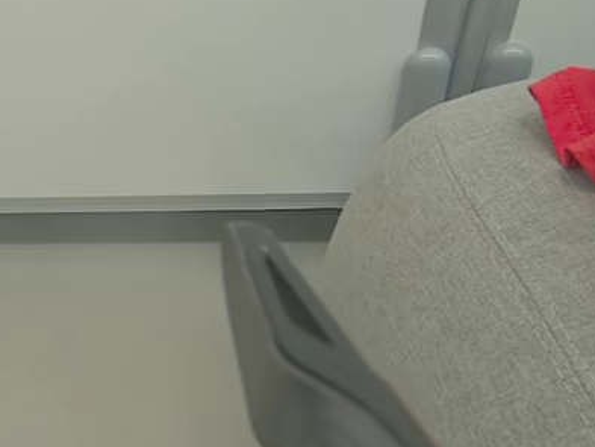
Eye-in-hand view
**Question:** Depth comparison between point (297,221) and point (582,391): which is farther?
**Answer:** point (297,221)

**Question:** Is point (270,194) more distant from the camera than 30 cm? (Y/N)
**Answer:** Y

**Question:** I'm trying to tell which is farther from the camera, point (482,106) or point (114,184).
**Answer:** point (114,184)

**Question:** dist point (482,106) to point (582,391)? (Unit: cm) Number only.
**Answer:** 19.8

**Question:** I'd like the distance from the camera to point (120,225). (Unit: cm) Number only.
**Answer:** 85.9

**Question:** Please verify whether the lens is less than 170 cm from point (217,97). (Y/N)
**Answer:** Y

